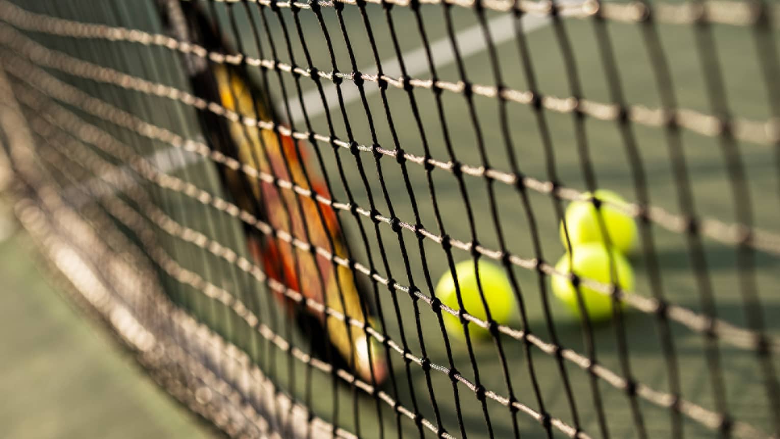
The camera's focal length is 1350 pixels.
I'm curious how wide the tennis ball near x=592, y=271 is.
The tennis ball near x=592, y=271: about 65 mm.
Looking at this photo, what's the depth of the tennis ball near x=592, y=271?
Approximately 1152 mm.
